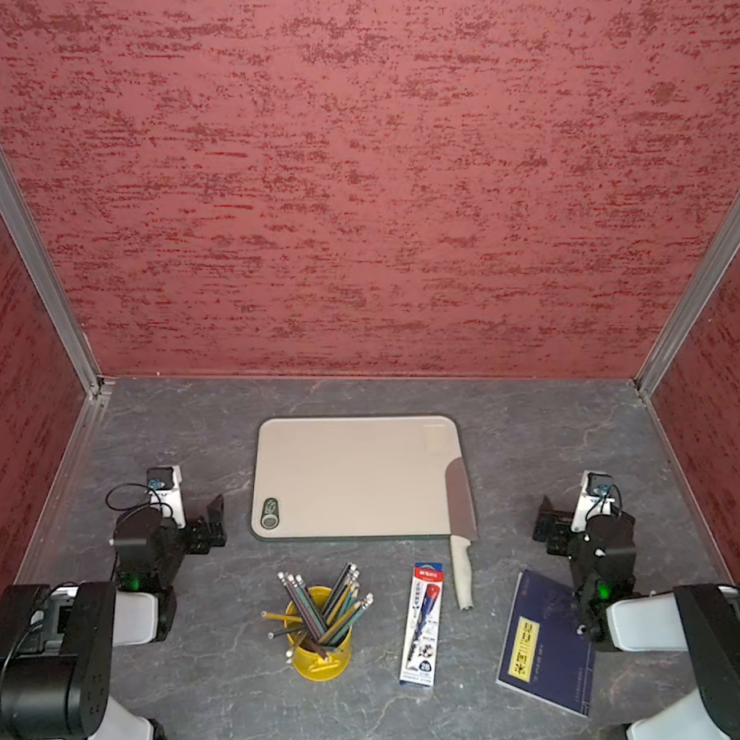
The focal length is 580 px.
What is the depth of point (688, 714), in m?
0.558
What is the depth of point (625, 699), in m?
0.833
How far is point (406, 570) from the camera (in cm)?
95.6
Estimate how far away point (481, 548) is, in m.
0.991
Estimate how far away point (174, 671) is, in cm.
85.5
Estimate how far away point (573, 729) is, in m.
0.811
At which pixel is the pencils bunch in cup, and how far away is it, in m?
(319, 632), 0.816 m
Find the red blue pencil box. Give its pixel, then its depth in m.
(424, 602), 0.907 m
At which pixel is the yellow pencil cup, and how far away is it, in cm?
(309, 661), 78.3 cm
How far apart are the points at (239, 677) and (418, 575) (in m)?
0.316
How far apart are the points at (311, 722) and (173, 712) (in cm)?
19.6
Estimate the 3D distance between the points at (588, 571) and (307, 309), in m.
0.683
